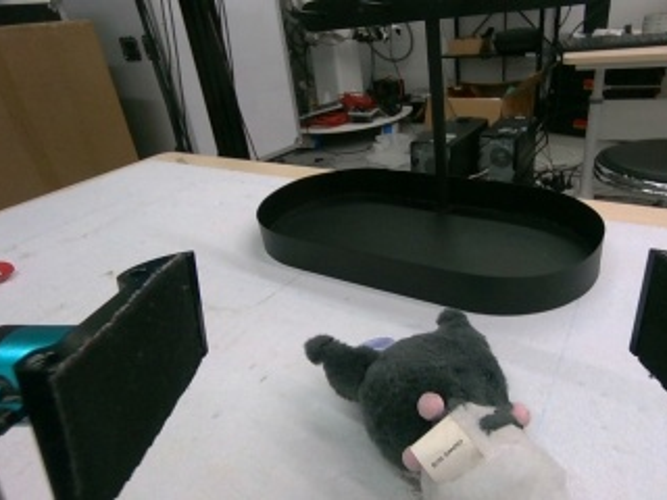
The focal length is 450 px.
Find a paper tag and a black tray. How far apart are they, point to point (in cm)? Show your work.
Paper tag: at (447, 453), depth ≈ 14.3 cm
Black tray: at (497, 255), depth ≈ 35.9 cm
Gap in the image plane ≈ 9.9 cm
Depth gap = 35.9 − 14.3 = 21.6 cm
Total distance = √(gap in the image plane² + depth gap²) = √(9.9² + 21.6²) = 23.8 cm
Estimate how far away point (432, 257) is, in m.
0.37
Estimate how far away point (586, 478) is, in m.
0.19
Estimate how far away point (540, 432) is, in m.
0.21
